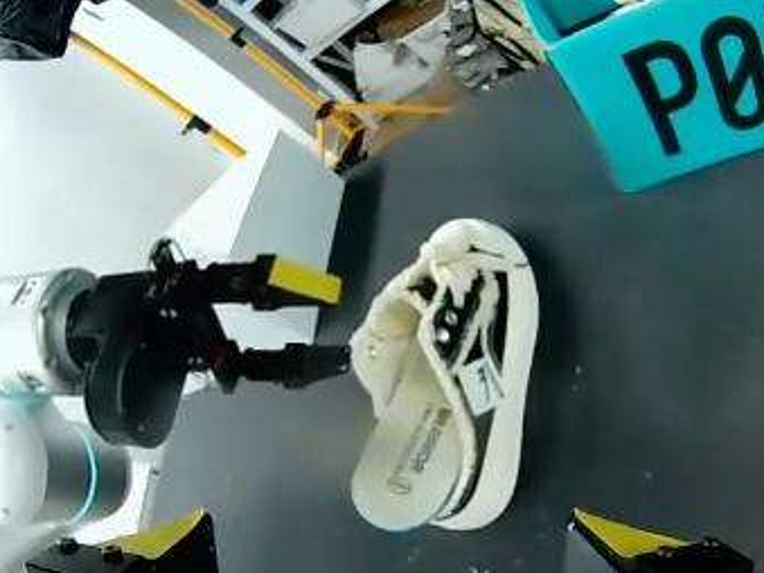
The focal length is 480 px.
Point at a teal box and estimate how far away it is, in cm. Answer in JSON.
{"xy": [717, 57], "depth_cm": 22.1}
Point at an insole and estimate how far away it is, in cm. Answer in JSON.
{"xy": [406, 472], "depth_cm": 30.7}
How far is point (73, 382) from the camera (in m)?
0.29
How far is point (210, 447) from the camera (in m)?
0.65
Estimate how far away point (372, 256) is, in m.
0.57
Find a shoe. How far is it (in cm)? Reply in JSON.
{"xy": [442, 350], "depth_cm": 30.6}
